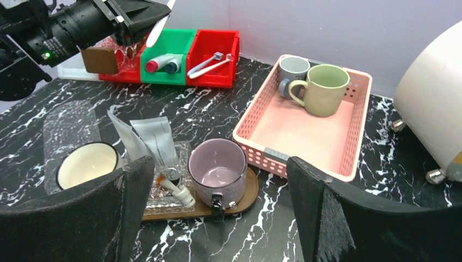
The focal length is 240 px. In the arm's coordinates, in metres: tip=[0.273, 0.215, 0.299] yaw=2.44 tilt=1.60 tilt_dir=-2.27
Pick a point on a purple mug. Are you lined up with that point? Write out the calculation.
Purple mug: pixel (217, 166)
Going straight down, the gripper lands: below the image
Error right in the image ~ -0.029 m
Error up in the image ~ 0.149 m
Image right, in the arm's axes = (cos(yaw), sin(yaw)) = (cos(2.44), sin(2.44)) = (-0.764, 0.645)
Image up, in the arm's axes = (-sin(yaw), cos(yaw)) = (-0.645, -0.764)
Move = error right * image right + error up * image up = -0.029 * (-0.764, 0.645) + 0.149 * (-0.645, -0.764) = (-0.074, -0.133) m
Target = tip + move = (0.273, 0.215) + (-0.074, -0.133) = (0.199, 0.082) m
Length of the move = sqrt((-0.074)**2 + (-0.133)**2) = 0.152 m
Lined up (within 0.02 m)? 0.152 >= 0.02, so no
